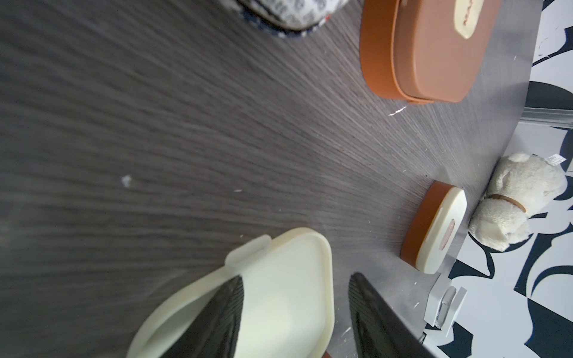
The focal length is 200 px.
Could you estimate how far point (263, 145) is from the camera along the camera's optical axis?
0.085 meters

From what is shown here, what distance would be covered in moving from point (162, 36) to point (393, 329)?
0.348 feet

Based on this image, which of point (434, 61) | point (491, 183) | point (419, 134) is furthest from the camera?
point (491, 183)

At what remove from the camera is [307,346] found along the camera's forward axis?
15.1 cm

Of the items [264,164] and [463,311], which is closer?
[264,164]

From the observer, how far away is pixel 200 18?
0.196 feet

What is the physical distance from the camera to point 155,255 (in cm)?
7.1

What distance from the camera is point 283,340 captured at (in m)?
0.131

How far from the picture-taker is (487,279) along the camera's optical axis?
59.3 centimetres

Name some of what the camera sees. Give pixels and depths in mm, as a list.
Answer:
- flipped-back lid [287,309]: 126 mm

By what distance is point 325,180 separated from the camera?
117 mm

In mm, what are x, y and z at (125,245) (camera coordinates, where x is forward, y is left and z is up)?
(65, 54, -22)

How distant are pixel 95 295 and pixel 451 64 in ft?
0.614

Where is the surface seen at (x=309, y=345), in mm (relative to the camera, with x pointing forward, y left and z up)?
(152, -14, -123)

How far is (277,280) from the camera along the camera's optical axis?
4.48 inches

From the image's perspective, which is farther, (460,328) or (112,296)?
(460,328)

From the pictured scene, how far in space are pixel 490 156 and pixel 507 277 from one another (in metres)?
0.367

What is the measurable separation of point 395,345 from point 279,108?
0.084m
